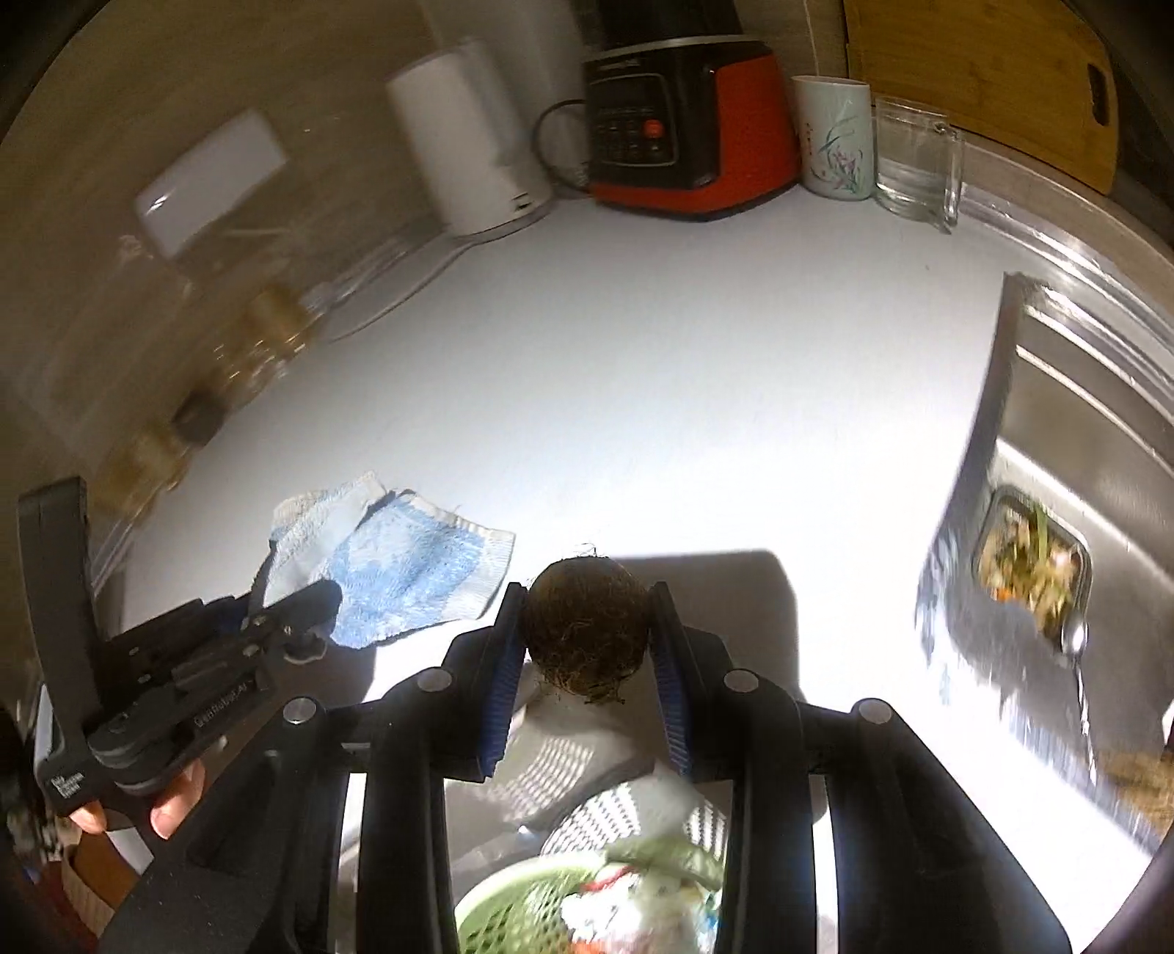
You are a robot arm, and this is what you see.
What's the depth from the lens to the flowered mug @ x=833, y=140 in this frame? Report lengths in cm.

~30.0 cm.

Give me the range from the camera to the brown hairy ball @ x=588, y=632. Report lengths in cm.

~10.0 cm.

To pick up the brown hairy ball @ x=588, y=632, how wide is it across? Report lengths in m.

~0.033 m.

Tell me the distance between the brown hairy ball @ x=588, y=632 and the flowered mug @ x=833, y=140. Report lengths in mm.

~491 mm.

